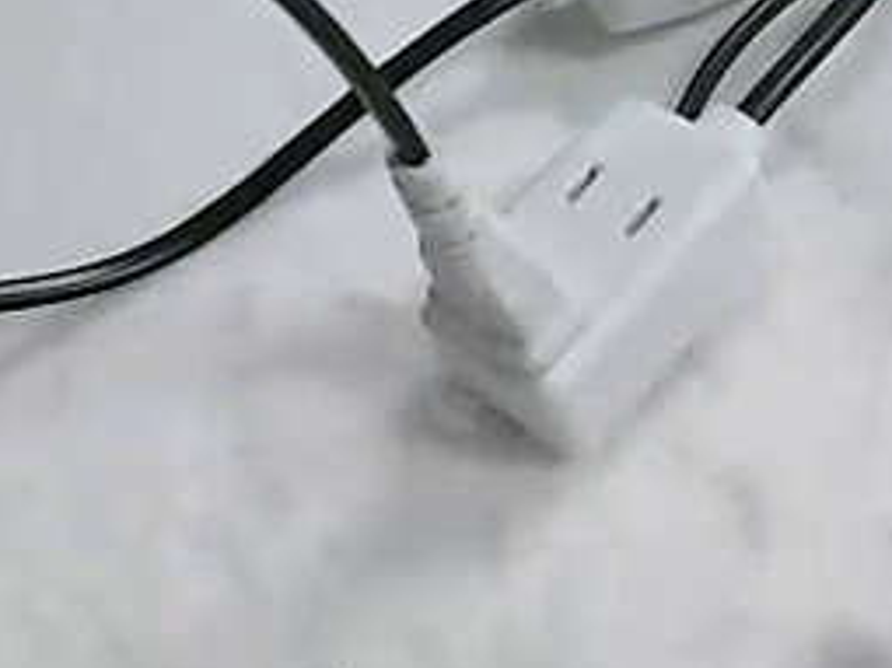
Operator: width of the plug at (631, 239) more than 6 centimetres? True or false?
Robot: False
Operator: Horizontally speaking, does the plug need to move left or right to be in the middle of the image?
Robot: Left
